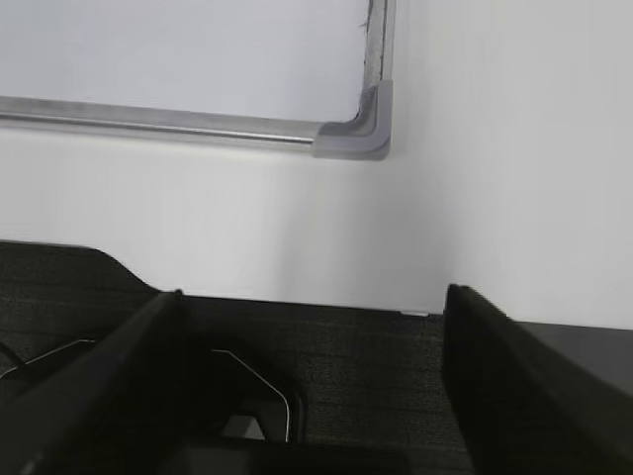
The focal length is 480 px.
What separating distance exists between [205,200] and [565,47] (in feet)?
0.838

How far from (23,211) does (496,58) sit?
319 millimetres

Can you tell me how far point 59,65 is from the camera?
1.053ft

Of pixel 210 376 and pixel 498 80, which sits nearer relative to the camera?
pixel 498 80

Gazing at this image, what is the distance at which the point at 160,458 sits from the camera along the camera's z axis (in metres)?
0.103

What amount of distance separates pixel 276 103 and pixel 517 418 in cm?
26.3

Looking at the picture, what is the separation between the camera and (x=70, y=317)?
109.9cm

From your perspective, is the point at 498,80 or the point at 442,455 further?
the point at 442,455

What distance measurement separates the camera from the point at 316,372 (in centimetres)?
106.0

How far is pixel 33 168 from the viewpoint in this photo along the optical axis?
31.2 centimetres

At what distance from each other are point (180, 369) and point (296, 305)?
0.201 meters

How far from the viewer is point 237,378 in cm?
103.8

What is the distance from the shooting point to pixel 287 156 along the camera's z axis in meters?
0.312

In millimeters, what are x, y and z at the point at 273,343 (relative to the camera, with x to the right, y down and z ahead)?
(-100, 274, 1073)

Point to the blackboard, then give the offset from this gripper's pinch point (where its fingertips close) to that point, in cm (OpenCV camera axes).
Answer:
(361, 123), offset (2.8, -8.6, 18.4)

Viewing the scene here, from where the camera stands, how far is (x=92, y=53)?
0.322 m

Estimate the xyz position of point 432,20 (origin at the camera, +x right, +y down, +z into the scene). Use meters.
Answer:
(0.076, -0.133, 0.327)

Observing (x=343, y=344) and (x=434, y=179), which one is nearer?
(x=434, y=179)
